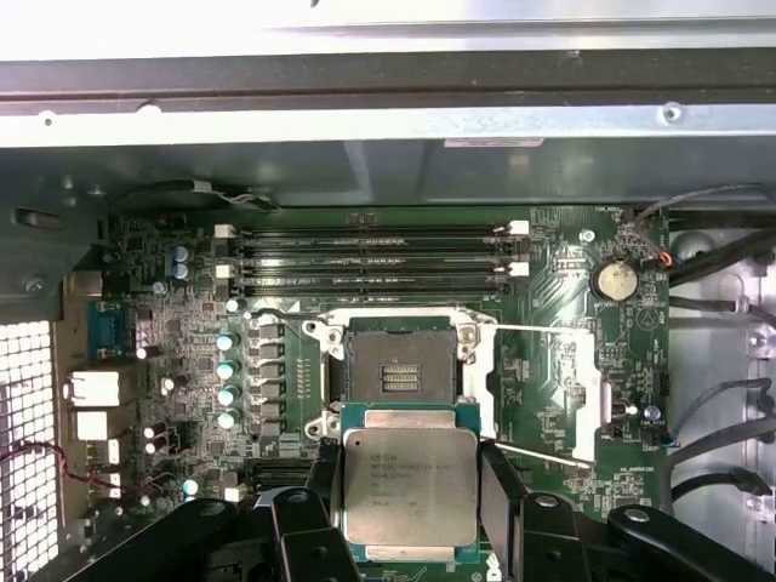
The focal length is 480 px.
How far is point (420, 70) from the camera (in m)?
0.104
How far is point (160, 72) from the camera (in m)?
0.106
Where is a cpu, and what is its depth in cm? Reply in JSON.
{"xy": [409, 486], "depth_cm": 15.3}
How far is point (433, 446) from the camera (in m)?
0.153
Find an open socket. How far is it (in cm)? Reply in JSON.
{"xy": [400, 365], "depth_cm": 25.5}
